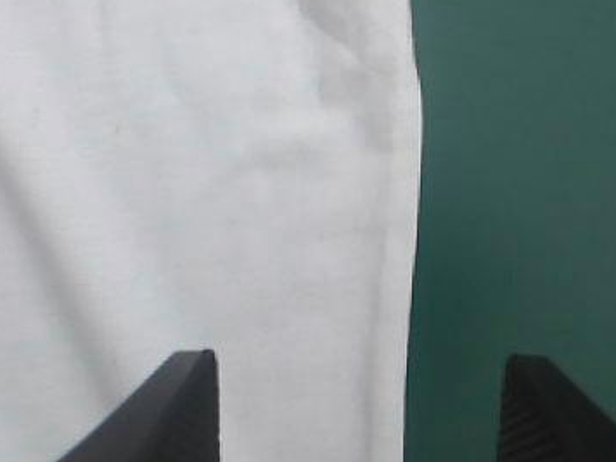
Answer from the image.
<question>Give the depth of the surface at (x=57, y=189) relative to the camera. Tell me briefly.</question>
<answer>10.2 in from the camera.</answer>
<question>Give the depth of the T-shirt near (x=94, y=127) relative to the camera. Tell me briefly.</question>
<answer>10.2 in from the camera.</answer>
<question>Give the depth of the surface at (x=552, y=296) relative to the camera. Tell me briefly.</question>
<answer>10.3 in from the camera.</answer>
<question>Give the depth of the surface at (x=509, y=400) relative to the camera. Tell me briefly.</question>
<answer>4.4 in from the camera.</answer>
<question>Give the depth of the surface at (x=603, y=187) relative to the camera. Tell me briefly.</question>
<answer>10.2 in from the camera.</answer>
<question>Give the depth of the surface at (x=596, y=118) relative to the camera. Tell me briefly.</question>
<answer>10.2 in from the camera.</answer>
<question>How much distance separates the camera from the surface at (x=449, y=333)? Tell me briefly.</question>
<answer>The camera is 10.4 in from the surface at (x=449, y=333).</answer>
